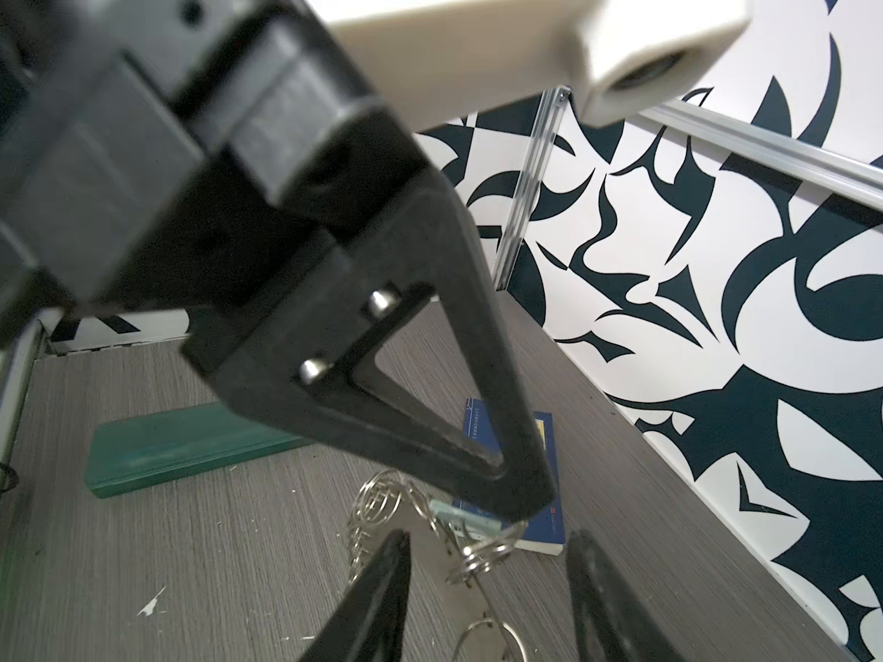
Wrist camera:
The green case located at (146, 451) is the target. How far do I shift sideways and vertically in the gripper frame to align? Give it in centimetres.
left by 33.8, down by 17.4
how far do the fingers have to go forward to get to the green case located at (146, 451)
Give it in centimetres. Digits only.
22.1
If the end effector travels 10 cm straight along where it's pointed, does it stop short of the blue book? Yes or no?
yes
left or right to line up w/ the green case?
left
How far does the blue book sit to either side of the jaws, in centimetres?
right by 6.0
